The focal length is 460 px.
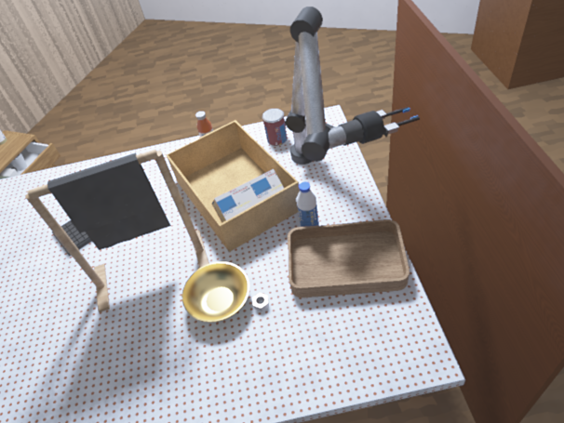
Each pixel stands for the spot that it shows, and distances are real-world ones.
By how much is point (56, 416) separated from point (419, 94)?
1352 mm

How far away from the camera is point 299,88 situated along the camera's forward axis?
1.335 meters

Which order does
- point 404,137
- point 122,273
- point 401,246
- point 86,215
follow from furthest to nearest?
point 404,137 → point 122,273 → point 401,246 → point 86,215

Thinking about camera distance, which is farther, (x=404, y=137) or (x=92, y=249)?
(x=404, y=137)

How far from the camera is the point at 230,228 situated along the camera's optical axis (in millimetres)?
1281

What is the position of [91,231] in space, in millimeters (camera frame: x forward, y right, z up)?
(1180, -485, -50)

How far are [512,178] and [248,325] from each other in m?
0.714

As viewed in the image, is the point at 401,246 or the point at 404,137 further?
the point at 404,137

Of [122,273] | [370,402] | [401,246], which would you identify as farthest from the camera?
[122,273]

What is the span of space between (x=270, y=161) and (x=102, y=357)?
0.721 m

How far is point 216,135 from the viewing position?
1.543 metres

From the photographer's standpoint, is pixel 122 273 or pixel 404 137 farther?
pixel 404 137

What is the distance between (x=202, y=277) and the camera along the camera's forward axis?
1262 millimetres

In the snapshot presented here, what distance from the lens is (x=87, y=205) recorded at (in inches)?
42.59

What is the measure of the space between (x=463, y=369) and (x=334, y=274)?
2.470 ft

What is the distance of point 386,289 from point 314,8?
2.440 ft

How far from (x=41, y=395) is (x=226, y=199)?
67.3cm

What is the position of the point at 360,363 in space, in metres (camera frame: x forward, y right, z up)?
(1.076, 0.182, -0.353)

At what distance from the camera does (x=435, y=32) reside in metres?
1.293

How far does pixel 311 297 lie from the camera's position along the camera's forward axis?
1.207 m

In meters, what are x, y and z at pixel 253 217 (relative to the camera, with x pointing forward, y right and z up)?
(1.308, -0.080, -0.016)

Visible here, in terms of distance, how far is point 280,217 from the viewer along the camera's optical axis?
1.375m

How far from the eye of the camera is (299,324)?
3.809 feet
